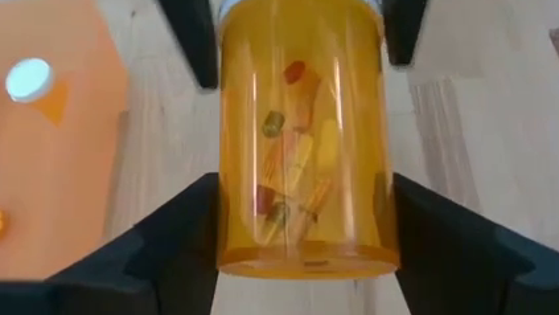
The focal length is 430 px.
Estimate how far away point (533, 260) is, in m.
0.062
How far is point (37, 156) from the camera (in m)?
0.287
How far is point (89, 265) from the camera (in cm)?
6.3
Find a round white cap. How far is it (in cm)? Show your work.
Pixel: (31, 73)
Endpoints: (5, 80), (53, 80)
Span in pixels = 53 - 5 = 48 px
Real span ≈ 2.8 cm
Depth = focal length × real span / span in pixels = 430 × 2.8 / 48 = 25.1 cm
